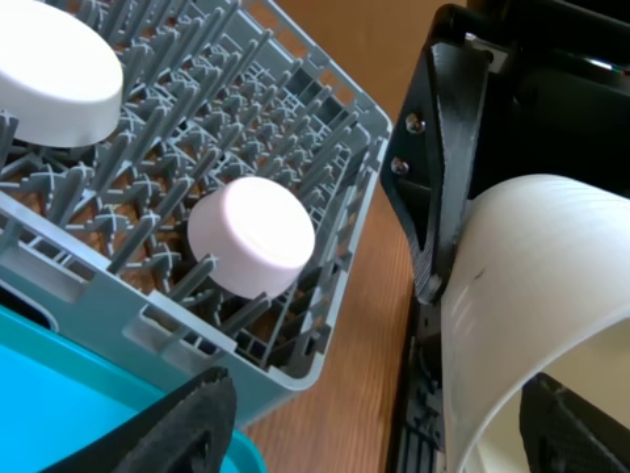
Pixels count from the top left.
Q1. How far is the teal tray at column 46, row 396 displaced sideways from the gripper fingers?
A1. Left by 8.9 in

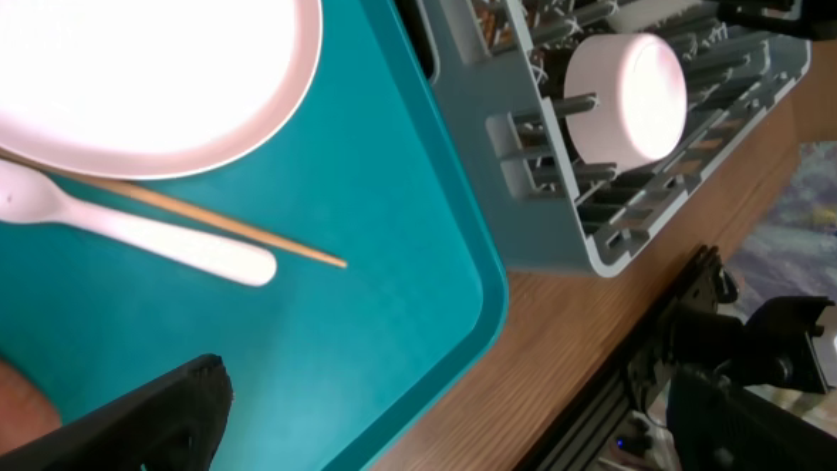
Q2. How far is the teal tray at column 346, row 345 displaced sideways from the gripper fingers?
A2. Left by 2.7 in

